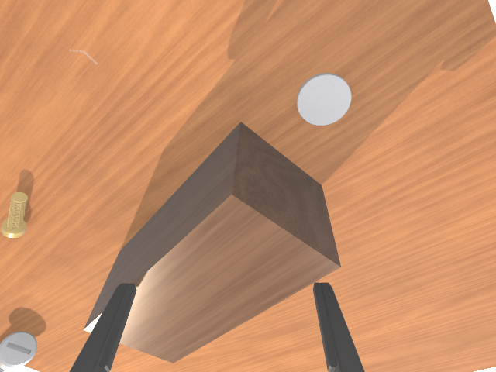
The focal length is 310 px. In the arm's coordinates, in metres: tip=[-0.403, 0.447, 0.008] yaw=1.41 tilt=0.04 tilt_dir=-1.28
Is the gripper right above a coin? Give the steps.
Coin: pixel (324, 99)
Spot straight below the gripper: (233, 206)
Gap right in the picture ≈ 0.033 m
Gap up in the picture ≈ 0.050 m
Picture right, in the arm's axes = (cos(yaw), sin(yaw)) = (cos(1.41), sin(1.41)) = (0.160, 0.987)
Picture up, in the arm's axes = (-sin(yaw), cos(yaw)) = (-0.987, 0.160)
Move = gap right × picture right + gap up × picture up = 0.033 × (0.160, 0.987) + 0.050 × (-0.987, 0.160) = (-0.044, 0.041) m
Goal = tip + move = (-0.403, 0.447) + (-0.044, 0.041) = (-0.447, 0.488) m
Length of the move = √((-0.044)² + 0.041²) = 0.060 m
Lined up (within 0.02 m)? 0.060 ≥ 0.02, so no
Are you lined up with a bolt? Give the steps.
Bolt: pixel (15, 216)
Spot straight below the gripper: (233, 206)
Gap right in the picture ≈ -0.097 m
Gap up in the picture ≈ -0.002 m
Picture right, in the arm's axes = (cos(yaw), sin(yaw)) = (cos(1.41), sin(1.41)) = (0.160, 0.987)
Picture up, in the arm's axes = (-sin(yaw), cos(yaw)) = (-0.987, 0.160)
Move = gap right × picture right + gap up × picture up = -0.097 × (0.160, 0.987) + (-0.002) × (-0.987, 0.160) = (-0.014, -0.096) m
Goal = tip + move = (-0.403, 0.447) + (-0.014, -0.096) = (-0.417, 0.351) m
Length of the move = √((-0.014)² + (-0.096)²) = 0.097 m
Lined up (within 0.02 m)? 0.097 ≥ 0.02, so no
